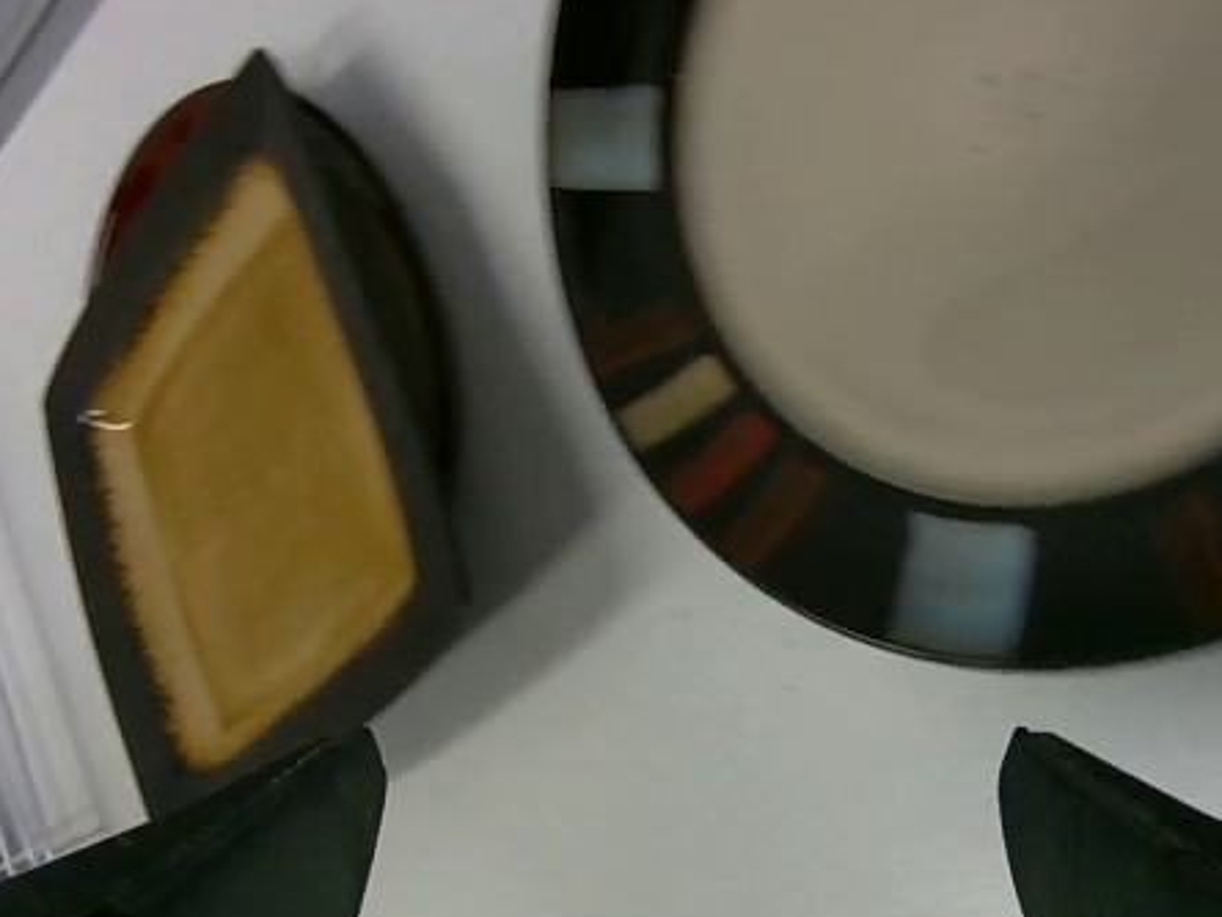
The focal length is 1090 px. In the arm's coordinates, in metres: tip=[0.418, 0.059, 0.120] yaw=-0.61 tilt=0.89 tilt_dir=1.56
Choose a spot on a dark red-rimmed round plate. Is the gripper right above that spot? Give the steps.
Dark red-rimmed round plate: at (1162, 552)
Spot straight below the gripper: (942, 642)
Offset right in the picture ≈ 0.040 m
Offset up in the picture ≈ 0.019 m
Picture right, in the arm's axes = (cos(yaw), sin(yaw)) = (cos(-0.61), sin(-0.61)) = (0.820, -0.573)
Picture up, in the arm's axes = (-sin(yaw), cos(yaw)) = (0.573, 0.820)
Move = offset right × picture right + offset up × picture up = 0.040 × (0.820, -0.573) + 0.019 × (0.573, 0.820) = (0.044, -0.007) m
Goal = tip + move = (0.418, 0.059) + (0.044, -0.007) = (0.462, 0.052) m
Distance to move = √(0.044² + (-0.007)²) = 0.045 m
Lined up (within 0.02 m)? 0.045 ≥ 0.02, so no
